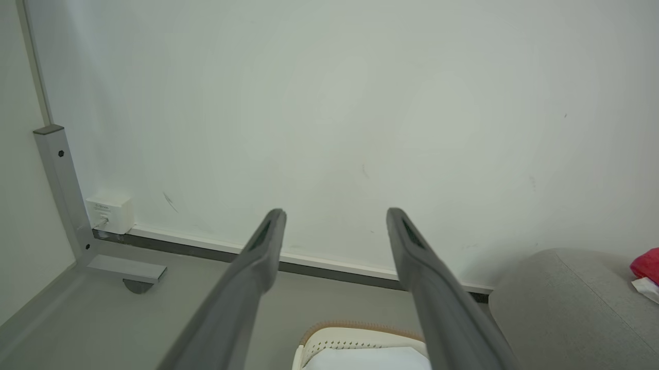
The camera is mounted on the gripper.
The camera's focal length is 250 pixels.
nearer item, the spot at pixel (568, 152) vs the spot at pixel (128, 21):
The spot at pixel (128, 21)
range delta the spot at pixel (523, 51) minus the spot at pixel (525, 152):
-10.1 centimetres
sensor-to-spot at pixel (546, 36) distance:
47.4 centimetres
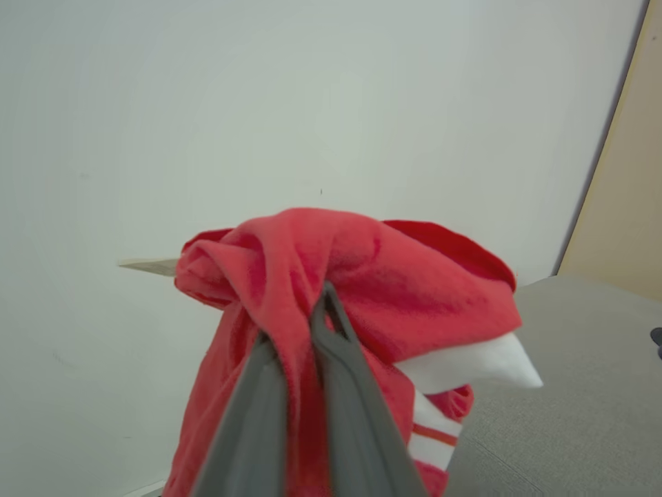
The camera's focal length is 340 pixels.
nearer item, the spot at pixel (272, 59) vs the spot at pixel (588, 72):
The spot at pixel (272, 59)
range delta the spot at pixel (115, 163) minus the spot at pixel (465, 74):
-39.3 centimetres
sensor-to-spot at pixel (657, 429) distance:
48.0 centimetres
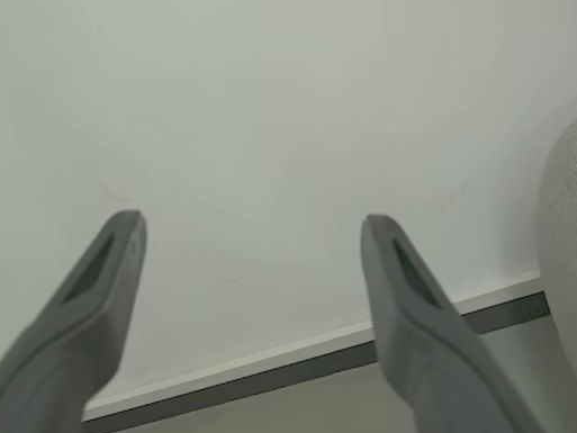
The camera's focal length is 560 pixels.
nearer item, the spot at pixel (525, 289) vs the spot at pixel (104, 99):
The spot at pixel (104, 99)
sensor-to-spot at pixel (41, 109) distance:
59.4 centimetres
